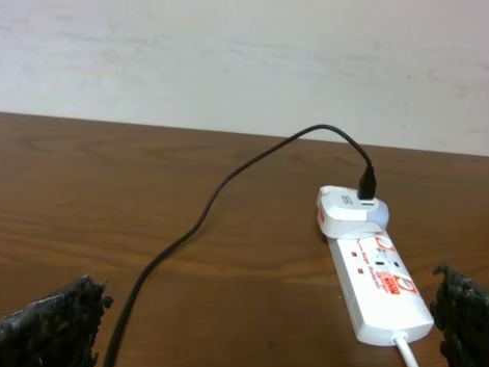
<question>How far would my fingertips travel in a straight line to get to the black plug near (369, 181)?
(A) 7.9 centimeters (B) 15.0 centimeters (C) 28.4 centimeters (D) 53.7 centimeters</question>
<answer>C</answer>
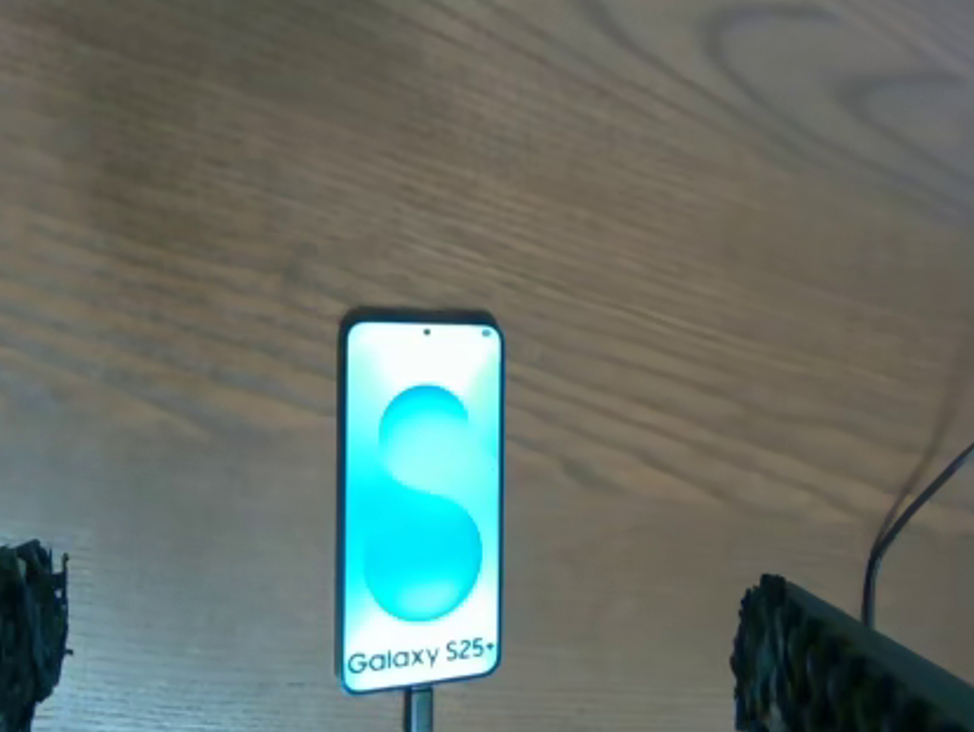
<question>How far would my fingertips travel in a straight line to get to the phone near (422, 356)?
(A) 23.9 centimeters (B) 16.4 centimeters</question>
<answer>A</answer>
